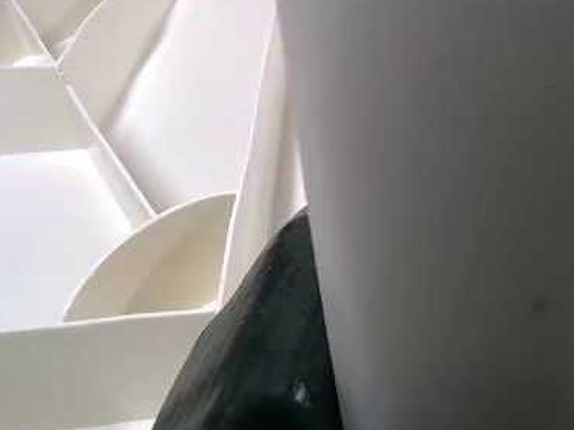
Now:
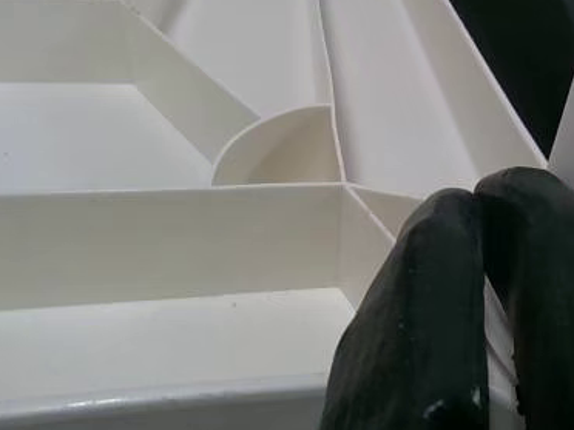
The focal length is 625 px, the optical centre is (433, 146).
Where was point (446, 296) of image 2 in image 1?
on the gripper
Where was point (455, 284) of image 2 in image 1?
on the gripper
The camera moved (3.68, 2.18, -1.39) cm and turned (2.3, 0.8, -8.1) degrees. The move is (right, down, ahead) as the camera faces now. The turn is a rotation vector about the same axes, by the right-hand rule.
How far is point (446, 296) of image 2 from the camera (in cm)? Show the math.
Match in image 1: it moves with the camera, so can't triangulate
Depth by eye ≈ 6.4 cm
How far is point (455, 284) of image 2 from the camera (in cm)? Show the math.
Match in image 1: it moves with the camera, so can't triangulate
Depth by eye ≈ 6.6 cm
